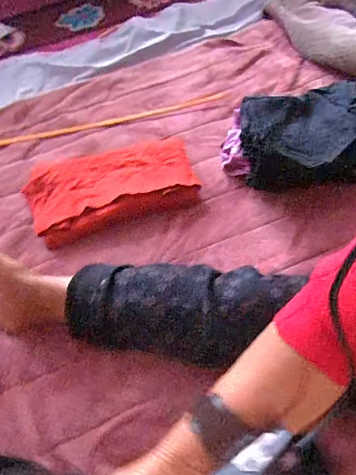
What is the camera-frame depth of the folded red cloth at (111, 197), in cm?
80.2
